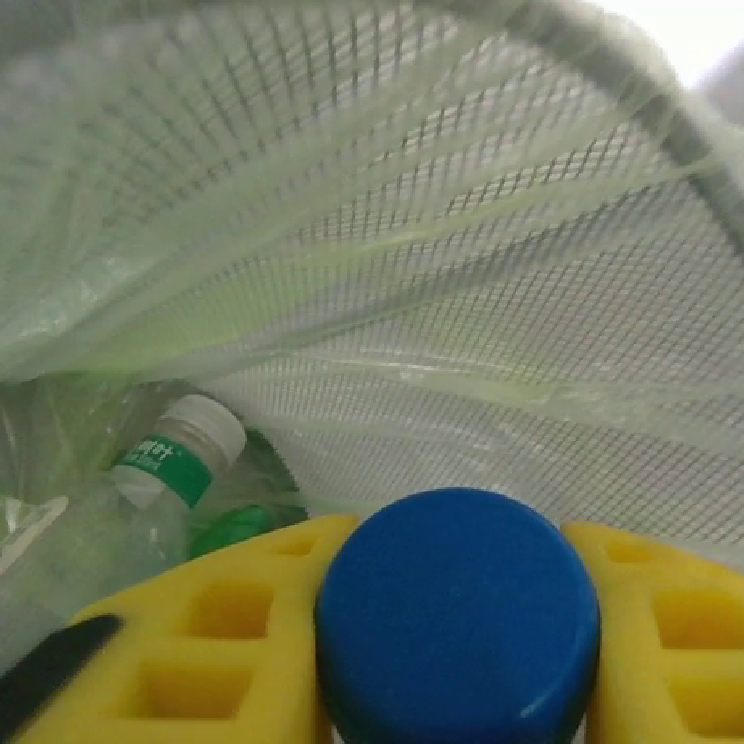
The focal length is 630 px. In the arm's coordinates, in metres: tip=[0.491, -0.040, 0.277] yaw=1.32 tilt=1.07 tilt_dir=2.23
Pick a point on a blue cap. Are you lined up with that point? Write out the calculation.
Blue cap: pixel (459, 622)
Spot straight below the gripper: (7, 519)
Offset right in the picture ≈ -0.025 m (measured in the arm's xy plane; from this camera angle, the point appears right of the landing spot)
Offset up in the picture ≈ -0.004 m
Picture right, in the arm's axes = (cos(yaw), sin(yaw)) = (cos(1.32), sin(1.32)) = (0.248, 0.969)
Picture up, in the arm's axes = (-sin(yaw), cos(yaw)) = (-0.969, 0.248)
Move = offset right × picture right + offset up × picture up = -0.025 × (0.248, 0.969) + (-0.004) × (-0.969, 0.248) = (-0.002, -0.025) m
Goal = tip + move = (0.491, -0.040) + (-0.002, -0.025) = (0.489, -0.065) m
Length of the move = √((-0.002)² + (-0.025)²) = 0.025 m
Lined up (within 0.02 m)? 0.025 ≥ 0.02, so no
